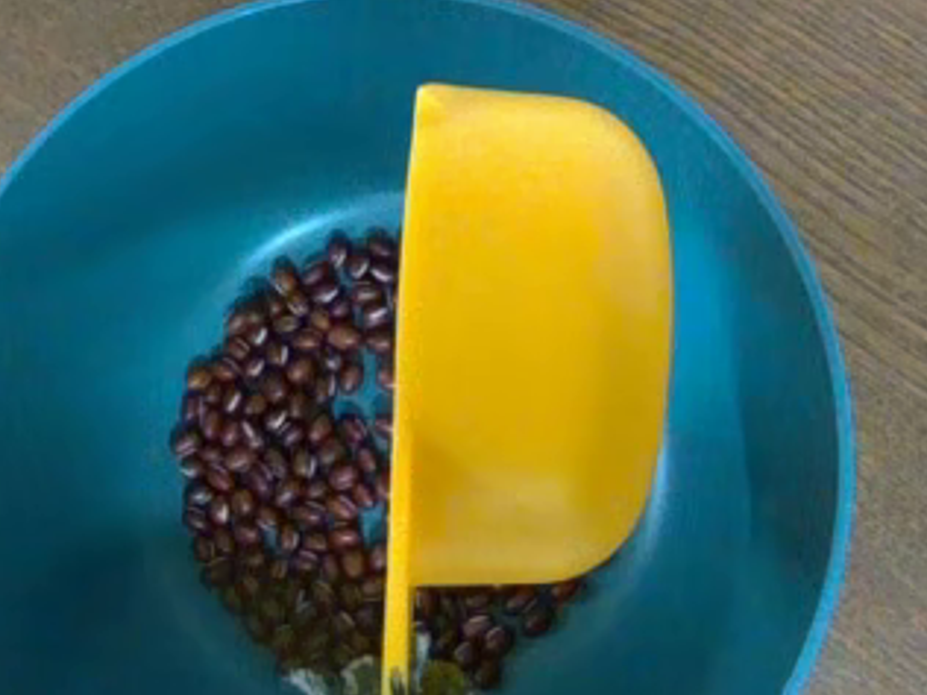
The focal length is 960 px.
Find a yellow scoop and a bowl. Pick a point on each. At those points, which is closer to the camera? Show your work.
Yellow scoop: at (535, 230), depth ≈ 10.6 cm
Bowl: at (224, 153), depth ≈ 20.9 cm
Compare the depths: 10.6 < 20.9
Closer to the camera: yellow scoop
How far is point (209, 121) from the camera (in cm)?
19.9
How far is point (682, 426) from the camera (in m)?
0.206
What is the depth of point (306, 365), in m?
0.230
